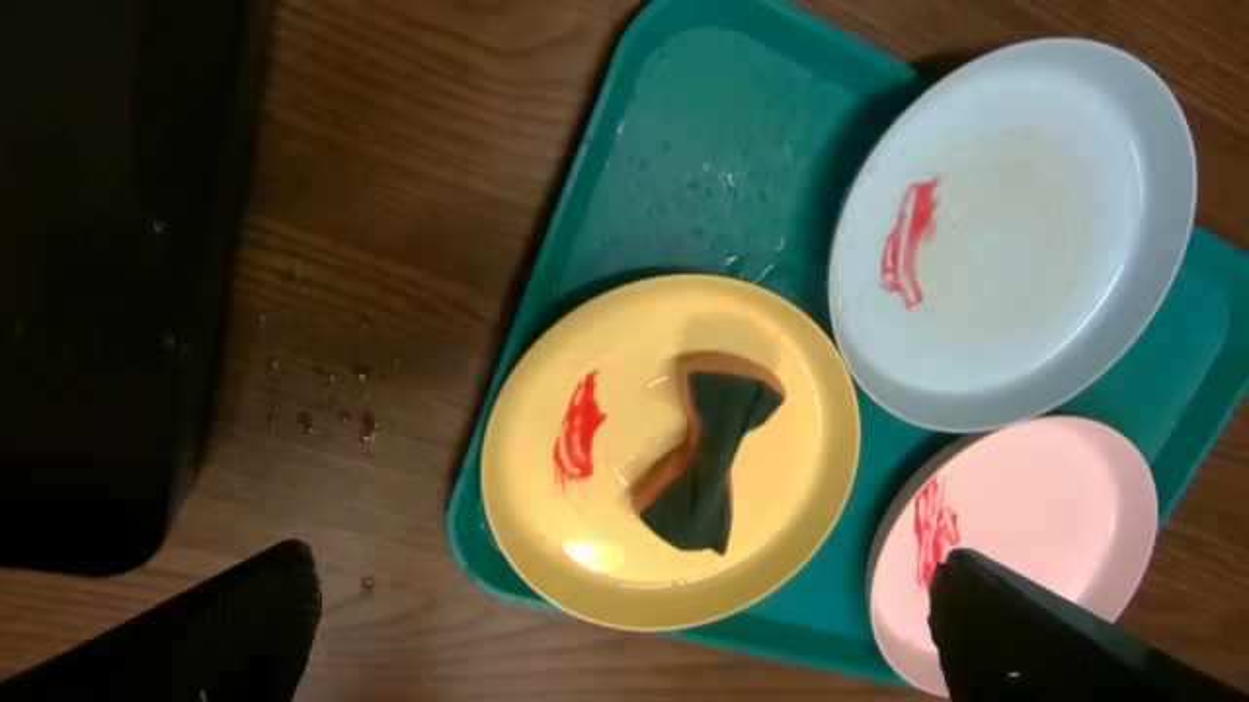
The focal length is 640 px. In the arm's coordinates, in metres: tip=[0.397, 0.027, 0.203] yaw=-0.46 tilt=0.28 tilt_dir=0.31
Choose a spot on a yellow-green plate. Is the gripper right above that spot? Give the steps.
Yellow-green plate: pixel (578, 545)
Where the gripper would land: (534, 314)
Error right in the image ~ 0.019 m
Error up in the image ~ -0.122 m
Image right, in the arm's axes = (cos(yaw), sin(yaw)) = (cos(-0.46), sin(-0.46)) = (0.896, -0.444)
Image up, in the arm's axes = (-sin(yaw), cos(yaw)) = (0.444, 0.896)
Move = error right * image right + error up * image up = 0.019 * (0.896, -0.444) + (-0.122) * (0.444, 0.896) = (-0.037, -0.118) m
Target = tip + move = (0.397, 0.027) + (-0.037, -0.118) = (0.360, -0.091) m
Length of the move = sqrt((-0.037)**2 + (-0.118)**2) = 0.124 m
Lined up (within 0.02 m)? 0.124 >= 0.02, so no
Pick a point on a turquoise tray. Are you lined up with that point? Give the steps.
Turquoise tray: pixel (752, 100)
Where the gripper would land: (534, 314)
Error right in the image ~ 0.100 m
Error up in the image ~ 0.094 m
Image right, in the arm's axes = (cos(yaw), sin(yaw)) = (cos(-0.46), sin(-0.46)) = (0.896, -0.444)
Image up, in the arm's axes = (-sin(yaw), cos(yaw)) = (0.444, 0.896)
Move = error right * image right + error up * image up = 0.100 * (0.896, -0.444) + 0.094 * (0.444, 0.896) = (0.131, 0.040) m
Target = tip + move = (0.397, 0.027) + (0.131, 0.040) = (0.528, 0.067) m
Length of the move = sqrt(0.131**2 + 0.040**2) = 0.137 m
Lined up (within 0.02 m)? 0.137 >= 0.02, so no
